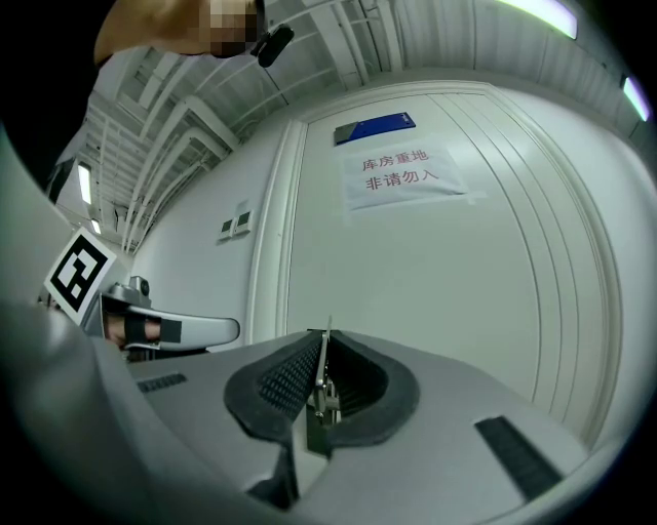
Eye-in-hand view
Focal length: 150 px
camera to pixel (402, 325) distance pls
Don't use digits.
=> Twenty-six centimetres.
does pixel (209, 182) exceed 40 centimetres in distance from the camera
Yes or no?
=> Yes.
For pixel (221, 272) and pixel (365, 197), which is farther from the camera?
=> Pixel (221, 272).
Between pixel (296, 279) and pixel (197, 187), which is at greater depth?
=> Pixel (197, 187).
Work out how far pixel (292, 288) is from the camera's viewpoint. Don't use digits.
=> Thirty-eight centimetres.
